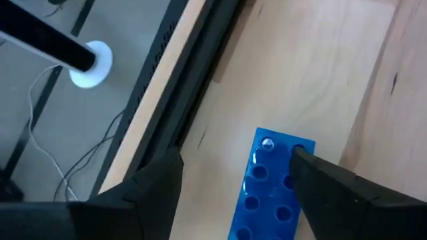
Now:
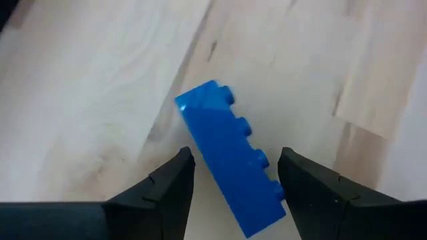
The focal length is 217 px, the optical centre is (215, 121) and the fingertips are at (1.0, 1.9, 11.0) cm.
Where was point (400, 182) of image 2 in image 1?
out of view
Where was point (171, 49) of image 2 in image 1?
[350, 87]
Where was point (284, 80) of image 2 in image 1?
out of view
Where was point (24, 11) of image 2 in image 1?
[222, 68]
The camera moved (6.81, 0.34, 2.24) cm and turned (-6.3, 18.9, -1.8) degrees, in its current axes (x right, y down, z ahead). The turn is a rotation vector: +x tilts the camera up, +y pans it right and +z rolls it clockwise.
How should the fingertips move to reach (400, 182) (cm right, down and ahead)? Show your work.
In image 1: out of view, so can't triangulate
Depth by eye ≈ 11.9 cm
Right of the camera ≈ 10.3 cm
Down from the camera ≈ 3.4 cm
Offset = (right, down, depth) - fingertips = (10.3, 3.4, 11.9) - (1.0, 1.9, 11.0) = (9.3, 1.5, 0.9) cm
If I closed now, would that point be between the fingertips? no
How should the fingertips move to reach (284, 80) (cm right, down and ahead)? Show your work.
In image 1: out of view, so can't triangulate
Depth by eye ≈ 11.9 cm
Right of the camera = (x - centre x) * depth / focal length = (284 - 215) * 11.9 / 217 = 3.8 cm
Down from the camera = (y - centre y) * depth / focal length = (80 - 121) * 11.9 / 217 = -2.2 cm
Offset = (right, down, depth) - fingertips = (3.8, -2.2, 11.9) - (1.0, 1.9, 11.0) = (2.8, -4.1, 0.9) cm
If I closed now, would that point be between the fingertips? no
